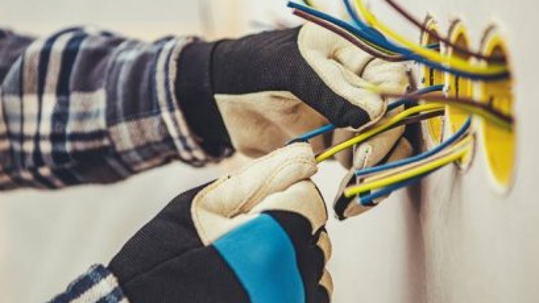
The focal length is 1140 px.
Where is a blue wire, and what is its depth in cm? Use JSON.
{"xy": [393, 46], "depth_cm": 65.0}
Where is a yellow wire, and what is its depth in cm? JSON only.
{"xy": [410, 171], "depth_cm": 62.8}
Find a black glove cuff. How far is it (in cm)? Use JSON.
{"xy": [200, 98], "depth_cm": 83.9}
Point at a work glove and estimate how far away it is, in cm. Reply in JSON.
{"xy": [281, 87], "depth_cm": 74.6}
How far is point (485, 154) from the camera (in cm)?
59.9
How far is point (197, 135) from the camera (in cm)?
87.6
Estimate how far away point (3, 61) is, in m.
0.948
